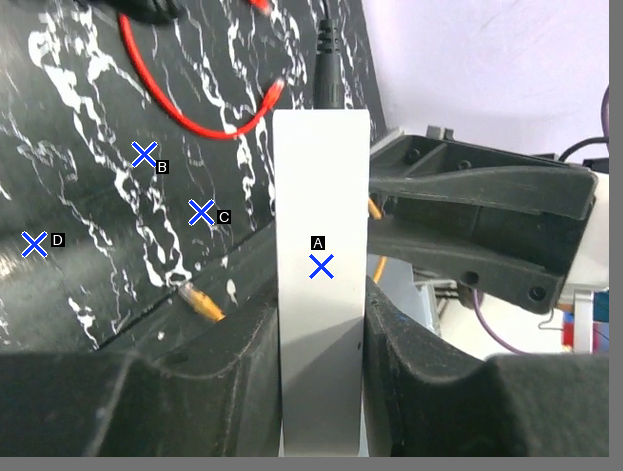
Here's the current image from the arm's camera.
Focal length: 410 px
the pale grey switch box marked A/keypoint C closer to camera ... The pale grey switch box marked A.
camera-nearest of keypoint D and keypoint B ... Keypoint D.
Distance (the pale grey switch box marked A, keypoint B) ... 11.5 inches.
